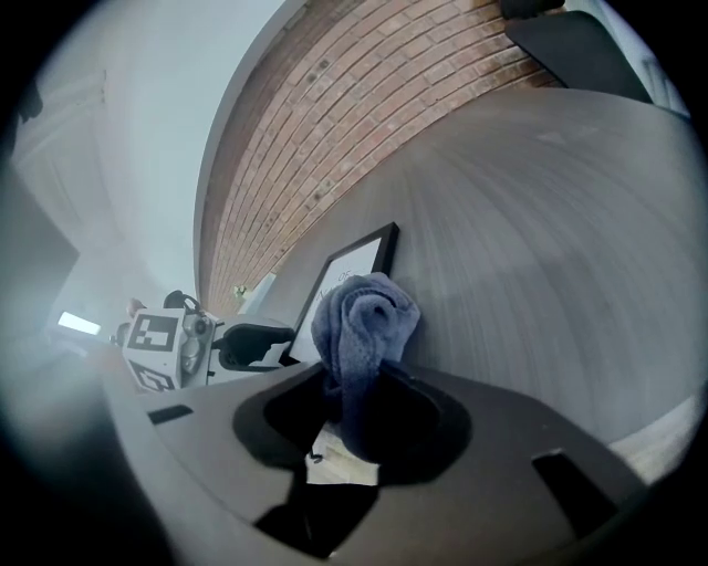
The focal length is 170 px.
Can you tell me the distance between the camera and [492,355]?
7.2 cm

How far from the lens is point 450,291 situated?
0.377 feet

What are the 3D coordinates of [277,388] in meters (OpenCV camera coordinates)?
(-0.034, 0.050, 0.064)

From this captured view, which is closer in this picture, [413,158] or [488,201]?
[488,201]

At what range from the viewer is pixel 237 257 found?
126.4cm

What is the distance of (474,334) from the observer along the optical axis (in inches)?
3.40

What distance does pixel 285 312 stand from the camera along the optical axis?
14.55 inches

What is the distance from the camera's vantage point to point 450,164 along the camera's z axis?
0.21m

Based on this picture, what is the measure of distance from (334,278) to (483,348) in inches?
8.08

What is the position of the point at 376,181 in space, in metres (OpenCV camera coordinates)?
(0.073, -0.297, 0.462)

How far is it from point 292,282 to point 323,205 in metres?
0.51

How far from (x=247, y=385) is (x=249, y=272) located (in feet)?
5.35

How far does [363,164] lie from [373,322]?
730 millimetres

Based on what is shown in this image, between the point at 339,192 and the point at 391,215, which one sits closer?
the point at 391,215

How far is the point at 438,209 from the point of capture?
17.8cm

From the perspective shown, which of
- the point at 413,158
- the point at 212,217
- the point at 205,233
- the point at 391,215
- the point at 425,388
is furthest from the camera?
the point at 205,233

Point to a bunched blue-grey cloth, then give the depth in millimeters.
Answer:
(364, 326), 103 millimeters

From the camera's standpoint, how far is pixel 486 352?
7.6cm
